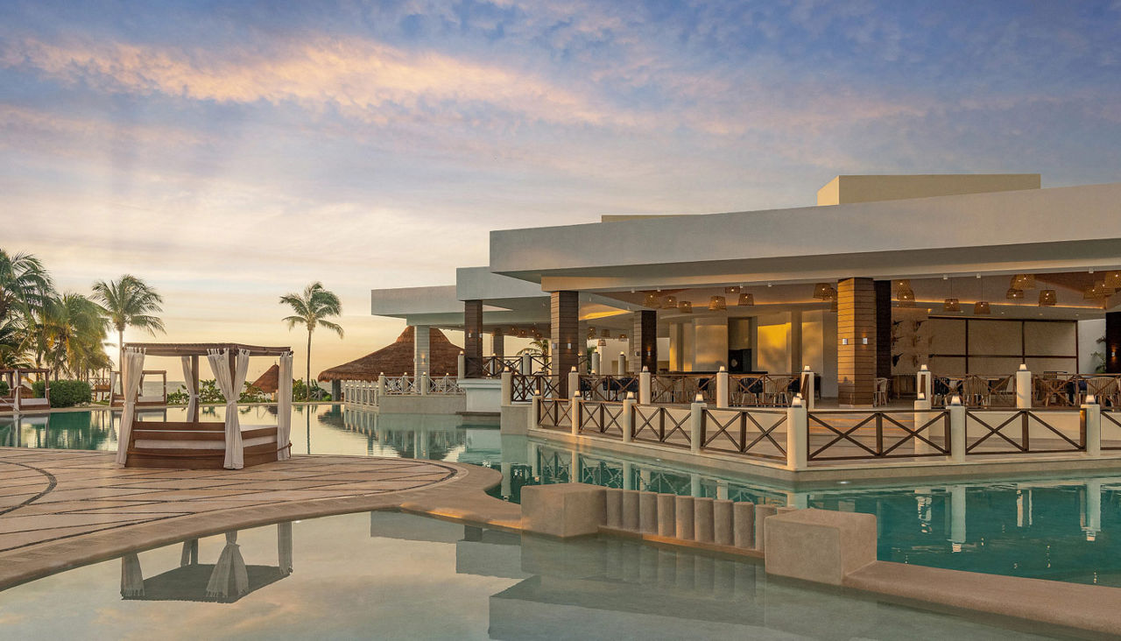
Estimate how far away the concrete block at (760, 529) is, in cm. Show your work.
Endpoints: (763, 504), (763, 550)
True size: about 39.0 cm
Apparent size = 550 - 504 = 46 px
Focal length: about 790 px
Distance = focal length * true size / apparent size = 790 * 39.0 / 46 = 669.8 cm
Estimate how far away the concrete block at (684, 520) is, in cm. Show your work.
Endpoints: (685, 495), (684, 539)
True size: about 39.1 cm
Apparent size = sqrt((685 - 684)^2 + (539 - 495)^2) = 44 px
Distance = focal length * true size / apparent size = 790 * 39.1 / 44 = 702.0 cm
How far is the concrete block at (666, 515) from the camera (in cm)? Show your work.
Endpoints: (666, 493), (666, 536)
True size: about 39.0 cm
Apparent size = 536 - 493 = 43 px
Distance = focal length * true size / apparent size = 790 * 39.0 / 43 = 716.5 cm
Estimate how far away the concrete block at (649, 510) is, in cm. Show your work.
Endpoints: (648, 491), (648, 534)
True size: about 39.1 cm
Apparent size = 534 - 491 = 43 px
Distance = focal length * true size / apparent size = 790 * 39.1 / 43 = 718.3 cm
